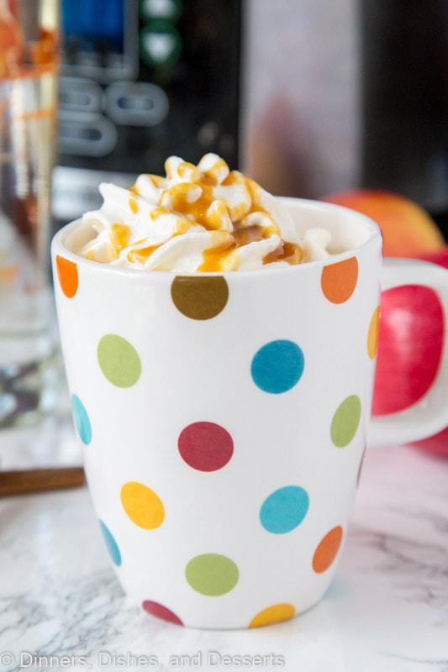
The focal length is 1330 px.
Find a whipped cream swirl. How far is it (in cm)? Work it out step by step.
Location: (193, 222)
Opposite edges: (82, 219), (327, 232)
Size in pixels = sqrt((327 - 82)^2 + (232 - 219)^2) = 245 px
True size: about 6.8 cm
Depth = focal length * true size / size in pixels = 1330 * 6.8 / 245 = 36.9 cm
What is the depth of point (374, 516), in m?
0.42
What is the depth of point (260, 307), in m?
0.33
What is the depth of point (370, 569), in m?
0.39
